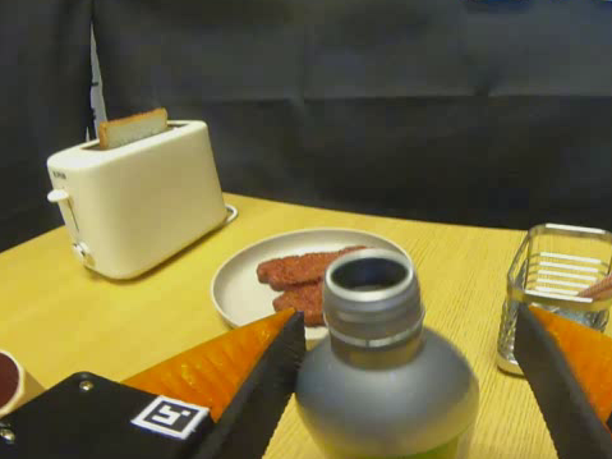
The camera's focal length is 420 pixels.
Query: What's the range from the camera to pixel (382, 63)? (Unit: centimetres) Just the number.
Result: 54.5
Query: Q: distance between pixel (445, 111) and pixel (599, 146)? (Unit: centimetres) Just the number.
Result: 22.2
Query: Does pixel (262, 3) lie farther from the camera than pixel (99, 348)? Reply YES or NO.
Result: YES.
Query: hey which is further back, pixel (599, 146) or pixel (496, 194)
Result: pixel (496, 194)
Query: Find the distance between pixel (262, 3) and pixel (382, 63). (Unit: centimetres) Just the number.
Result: 25.5
